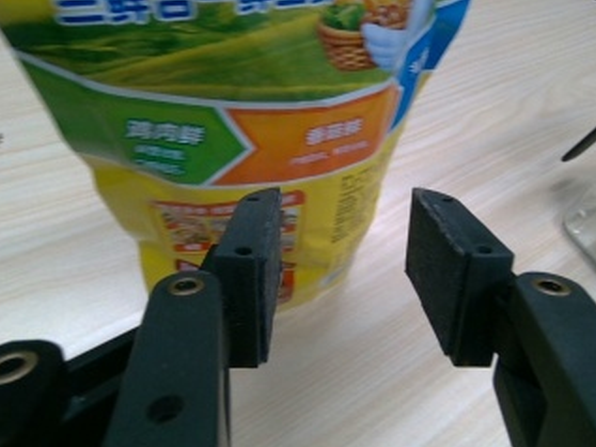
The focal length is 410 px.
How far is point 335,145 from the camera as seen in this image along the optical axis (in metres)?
0.132

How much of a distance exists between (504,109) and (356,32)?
0.298 meters

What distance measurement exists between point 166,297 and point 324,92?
7.3cm

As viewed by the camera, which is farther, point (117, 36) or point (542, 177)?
point (542, 177)

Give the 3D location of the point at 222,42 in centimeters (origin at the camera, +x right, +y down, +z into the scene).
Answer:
(-1.7, -4.2, 9.5)

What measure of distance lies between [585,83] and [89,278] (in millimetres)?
467

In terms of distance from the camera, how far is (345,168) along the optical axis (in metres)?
0.141

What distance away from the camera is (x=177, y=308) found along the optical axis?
0.223 ft

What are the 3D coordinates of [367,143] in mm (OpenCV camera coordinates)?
(24, -27, 138)

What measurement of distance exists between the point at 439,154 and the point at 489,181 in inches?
1.64

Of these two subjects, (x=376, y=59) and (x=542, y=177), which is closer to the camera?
(x=376, y=59)

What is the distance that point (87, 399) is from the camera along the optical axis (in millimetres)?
64

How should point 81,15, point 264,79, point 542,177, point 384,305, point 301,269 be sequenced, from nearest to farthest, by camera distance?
point 81,15 < point 264,79 < point 301,269 < point 384,305 < point 542,177

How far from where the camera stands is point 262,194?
0.124 m

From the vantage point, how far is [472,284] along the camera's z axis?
0.261 feet

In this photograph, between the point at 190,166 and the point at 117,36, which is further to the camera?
the point at 190,166

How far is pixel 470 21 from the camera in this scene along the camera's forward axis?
0.443 metres

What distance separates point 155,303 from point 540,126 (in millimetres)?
371

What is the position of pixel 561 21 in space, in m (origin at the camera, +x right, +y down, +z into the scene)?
(0.317, -0.244, 0.472)

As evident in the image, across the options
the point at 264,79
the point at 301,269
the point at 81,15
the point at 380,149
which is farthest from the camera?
the point at 301,269

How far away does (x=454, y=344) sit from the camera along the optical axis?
86mm

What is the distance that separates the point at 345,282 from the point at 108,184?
0.140 metres

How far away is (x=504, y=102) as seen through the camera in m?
0.356
